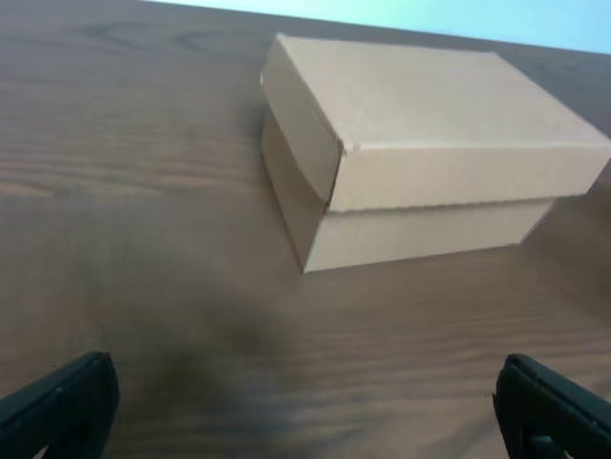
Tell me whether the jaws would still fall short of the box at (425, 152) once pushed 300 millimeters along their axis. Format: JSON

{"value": false}

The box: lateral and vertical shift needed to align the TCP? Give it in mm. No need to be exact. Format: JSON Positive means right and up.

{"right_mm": 65, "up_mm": 14}

